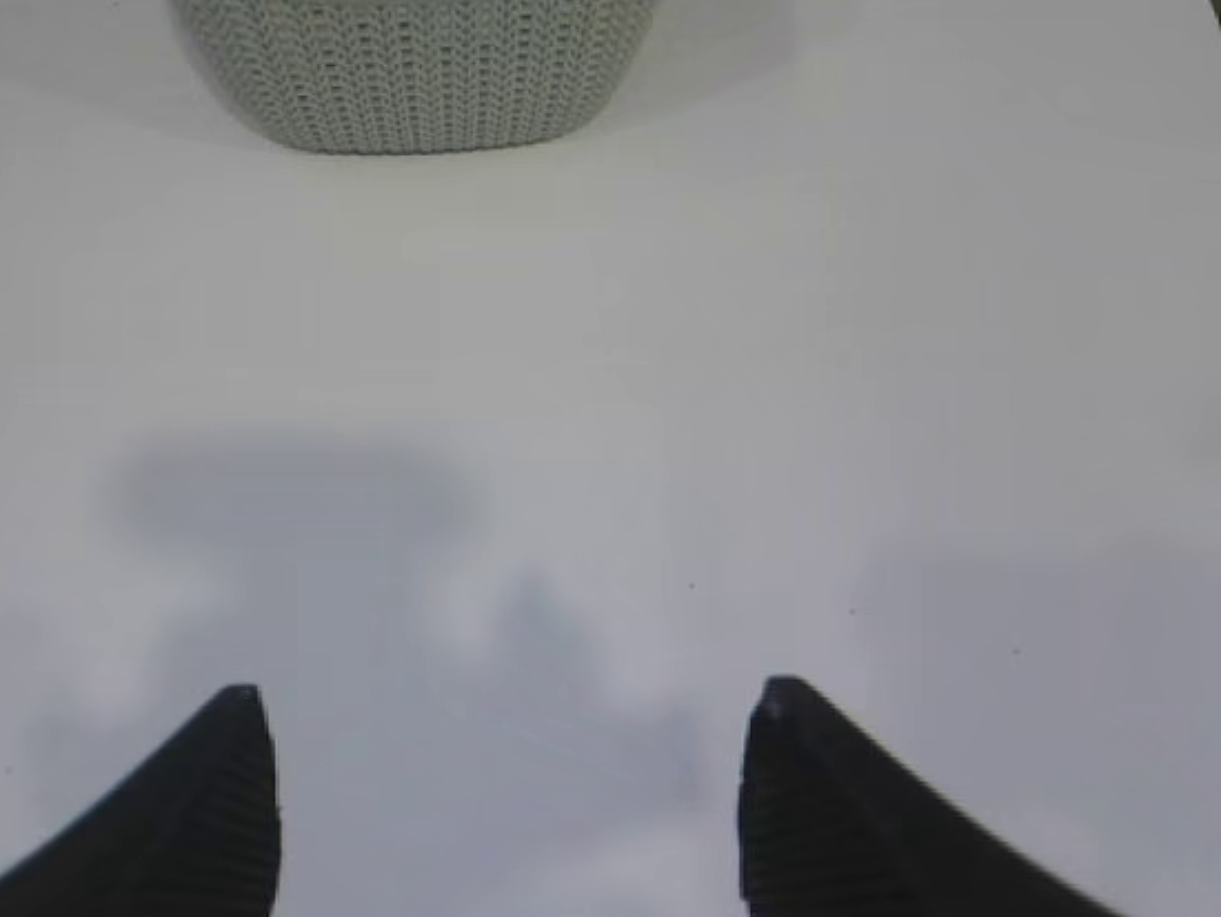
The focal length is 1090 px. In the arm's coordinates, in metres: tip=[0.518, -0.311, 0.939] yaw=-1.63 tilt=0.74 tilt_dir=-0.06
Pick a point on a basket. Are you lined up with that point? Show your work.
Basket: pixel (425, 72)
Spot straight below the gripper: (492, 784)
Error right in the picture ~ -0.018 m
Error up in the picture ~ 0.189 m
Picture right, in the arm's axes = (cos(yaw), sin(yaw)) = (cos(-1.63), sin(-1.63)) = (-0.059, -0.998)
Picture up, in the arm's axes = (-sin(yaw), cos(yaw)) = (0.998, -0.059)
Move = error right * picture right + error up * picture up = -0.018 * (-0.059, -0.998) + 0.189 * (0.998, -0.059) = (0.190, 0.007) m
New position = tip + move = (0.518, -0.311) + (0.190, 0.007) = (0.708, -0.304) m
Length of the move = sqrt(0.190**2 + 0.007**2) = 0.190 m
Lined up (within 0.02 m)? 0.190 >= 0.02, so no
